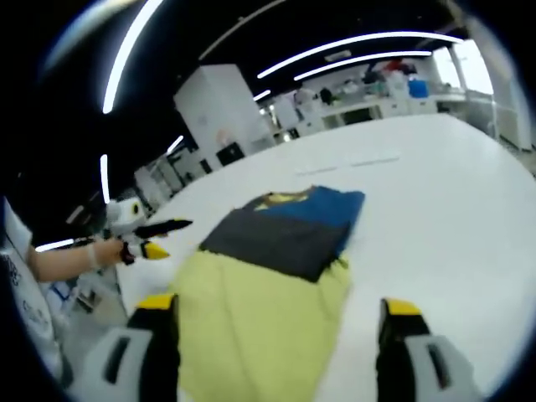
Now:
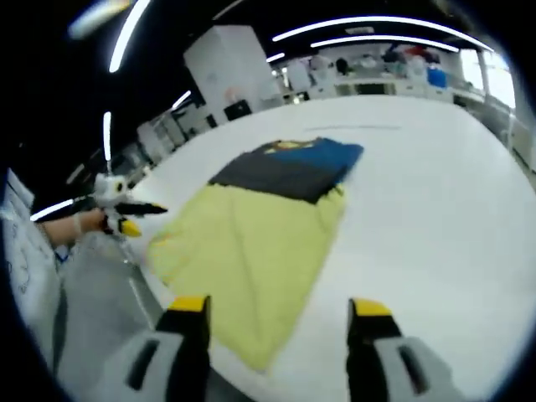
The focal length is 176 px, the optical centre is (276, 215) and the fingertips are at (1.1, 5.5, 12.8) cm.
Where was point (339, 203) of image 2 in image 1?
[344, 280]
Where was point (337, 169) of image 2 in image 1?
[338, 231]
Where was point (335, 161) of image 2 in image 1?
[335, 218]
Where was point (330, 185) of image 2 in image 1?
[332, 255]
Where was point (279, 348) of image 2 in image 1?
out of view
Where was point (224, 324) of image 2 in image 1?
out of view
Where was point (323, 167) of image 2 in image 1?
[322, 229]
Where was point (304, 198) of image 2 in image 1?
[303, 275]
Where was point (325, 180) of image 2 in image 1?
[325, 248]
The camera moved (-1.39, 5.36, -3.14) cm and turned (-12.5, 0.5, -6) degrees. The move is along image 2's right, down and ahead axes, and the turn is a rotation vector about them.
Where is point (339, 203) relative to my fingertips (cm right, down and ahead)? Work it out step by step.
Same point in image 1: (344, 280)
Lens distortion: too large to triangulate
Estimated depth ≈ 21.4 cm
Right of the camera ≈ 8.1 cm
Down from the camera ≈ -1.5 cm
From the fingertips = (right, down, depth) − fingertips = (8.1, -1.5, 21.4) − (1.1, 5.5, 12.8) = (7.0, -7.0, 8.6) cm
Would the fingertips close on that exact spot? no
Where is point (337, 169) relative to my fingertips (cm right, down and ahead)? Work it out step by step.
Same point in image 1: (338, 231)
Lens distortion: too large to triangulate
Estimated depth ≈ 26.4 cm
Right of the camera ≈ 9.9 cm
Down from the camera ≈ -7.5 cm
From the fingertips = (right, down, depth) − fingertips = (9.9, -7.5, 26.4) − (1.1, 5.5, 12.8) = (8.8, -13.0, 13.6) cm
Would the fingertips close on that exact spot? no
